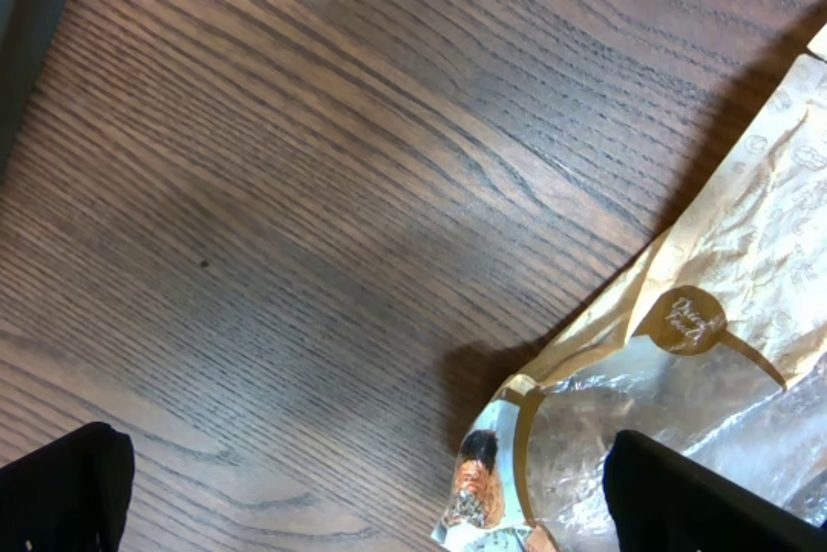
Question: gripper to the brown snack bag near (700, 359): go left or go right?
Answer: Right.

Question: Question for the scene: gripper goes 10 cm ahead in its facing direction — is the brown snack bag near (700, 359) still beyond it?
Answer: No.

